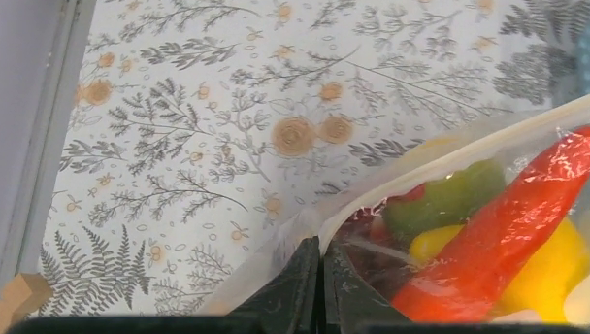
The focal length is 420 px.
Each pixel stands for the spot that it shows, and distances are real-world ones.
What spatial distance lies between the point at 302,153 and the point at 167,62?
183 mm

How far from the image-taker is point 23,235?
43.7cm

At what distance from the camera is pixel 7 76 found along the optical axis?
18.93 inches

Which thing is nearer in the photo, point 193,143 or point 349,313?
point 349,313

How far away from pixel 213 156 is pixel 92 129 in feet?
0.462

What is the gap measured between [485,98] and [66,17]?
486mm

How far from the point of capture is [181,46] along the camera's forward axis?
17.92 inches

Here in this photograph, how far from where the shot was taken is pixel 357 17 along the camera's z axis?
0.415m

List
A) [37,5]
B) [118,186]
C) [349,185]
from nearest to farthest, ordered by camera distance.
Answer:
[349,185]
[118,186]
[37,5]

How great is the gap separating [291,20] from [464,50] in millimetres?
172

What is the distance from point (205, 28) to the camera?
0.456 meters

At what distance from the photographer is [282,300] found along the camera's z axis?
3.45 inches

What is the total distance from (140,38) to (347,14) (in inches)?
8.88

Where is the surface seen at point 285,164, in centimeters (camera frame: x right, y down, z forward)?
(-0.8, -0.2, 38.4)

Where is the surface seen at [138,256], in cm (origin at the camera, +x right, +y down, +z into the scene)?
(-14.3, 8.3, 39.0)

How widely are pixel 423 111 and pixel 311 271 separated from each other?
0.960 ft

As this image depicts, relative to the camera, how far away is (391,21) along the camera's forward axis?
405mm

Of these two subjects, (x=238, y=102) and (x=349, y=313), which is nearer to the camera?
(x=349, y=313)

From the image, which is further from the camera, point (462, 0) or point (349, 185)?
point (462, 0)

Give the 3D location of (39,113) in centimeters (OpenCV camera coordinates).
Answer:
(-28.5, -5.9, 49.2)

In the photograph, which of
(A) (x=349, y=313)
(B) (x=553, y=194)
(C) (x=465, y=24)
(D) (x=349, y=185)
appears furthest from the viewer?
(C) (x=465, y=24)

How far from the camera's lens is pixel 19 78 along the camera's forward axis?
0.495m

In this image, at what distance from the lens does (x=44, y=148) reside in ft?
1.529
